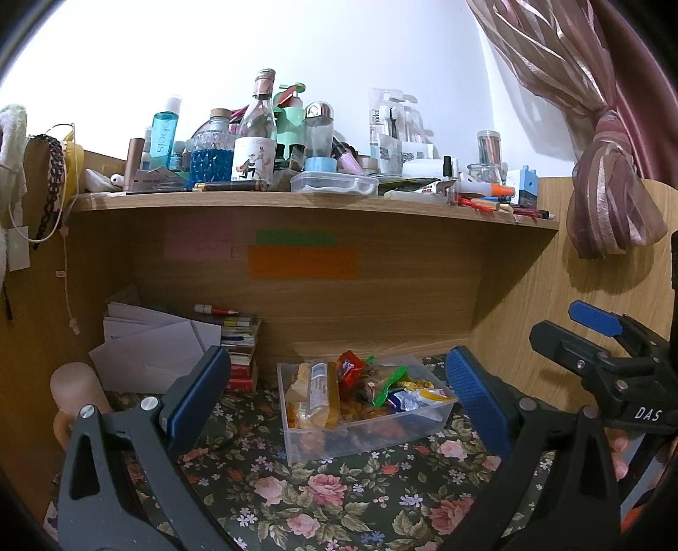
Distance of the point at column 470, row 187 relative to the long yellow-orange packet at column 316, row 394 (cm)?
36.4 centimeters.
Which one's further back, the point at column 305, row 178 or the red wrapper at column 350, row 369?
The red wrapper at column 350, row 369.
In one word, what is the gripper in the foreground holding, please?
Nothing
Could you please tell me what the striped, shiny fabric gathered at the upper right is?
It looks like a curtain that has been tied back.
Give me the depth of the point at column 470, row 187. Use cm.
34.5 centimeters.
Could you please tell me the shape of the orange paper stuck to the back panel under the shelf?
It is rectangular.
